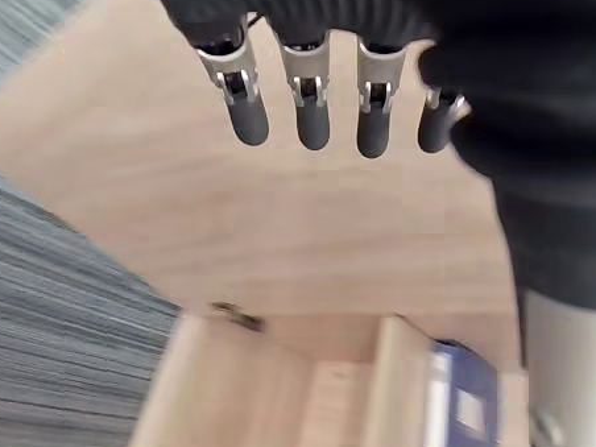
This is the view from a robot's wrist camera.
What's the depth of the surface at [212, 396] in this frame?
~60.8 centimeters
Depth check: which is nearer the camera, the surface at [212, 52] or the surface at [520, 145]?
The surface at [520, 145]
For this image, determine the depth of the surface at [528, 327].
~7.4 centimeters
